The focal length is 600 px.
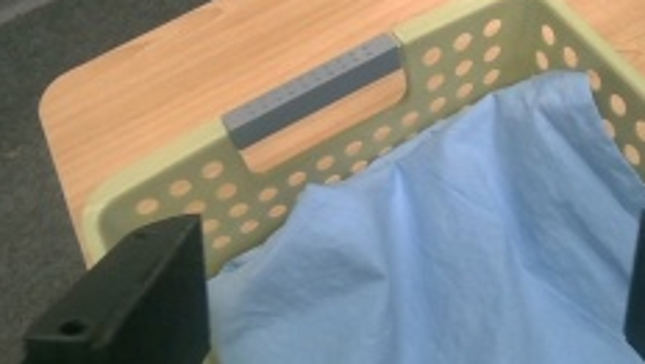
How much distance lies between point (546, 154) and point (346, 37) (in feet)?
0.548

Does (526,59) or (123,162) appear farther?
(123,162)

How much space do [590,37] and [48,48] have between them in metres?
1.283

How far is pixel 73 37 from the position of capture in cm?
130.2

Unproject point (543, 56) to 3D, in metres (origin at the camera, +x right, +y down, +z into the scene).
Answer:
(0.098, -0.055, 0.263)

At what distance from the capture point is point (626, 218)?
227 millimetres

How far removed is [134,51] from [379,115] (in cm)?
19.8

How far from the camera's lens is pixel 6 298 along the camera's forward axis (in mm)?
1025

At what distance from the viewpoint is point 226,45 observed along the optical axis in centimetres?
38.3

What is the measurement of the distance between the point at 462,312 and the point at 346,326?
0.155 ft

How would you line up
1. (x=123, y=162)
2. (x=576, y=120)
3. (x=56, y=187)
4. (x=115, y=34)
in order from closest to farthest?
(x=576, y=120) < (x=123, y=162) < (x=56, y=187) < (x=115, y=34)

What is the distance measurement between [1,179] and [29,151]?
0.232ft

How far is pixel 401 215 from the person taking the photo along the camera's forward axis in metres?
0.262

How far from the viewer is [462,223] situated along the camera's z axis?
0.815 feet

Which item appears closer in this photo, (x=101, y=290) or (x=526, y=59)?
(x=101, y=290)

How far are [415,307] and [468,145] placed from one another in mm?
74

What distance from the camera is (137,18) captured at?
129.7 centimetres

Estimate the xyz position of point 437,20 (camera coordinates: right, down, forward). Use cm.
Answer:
(4.8, -6.7, 25.2)

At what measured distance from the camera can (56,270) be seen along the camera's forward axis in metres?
1.032

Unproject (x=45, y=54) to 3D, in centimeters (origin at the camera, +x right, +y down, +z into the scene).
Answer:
(-57.2, -26.4, 129.3)

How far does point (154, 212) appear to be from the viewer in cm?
25.2

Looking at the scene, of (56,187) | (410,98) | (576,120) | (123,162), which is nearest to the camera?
(576,120)
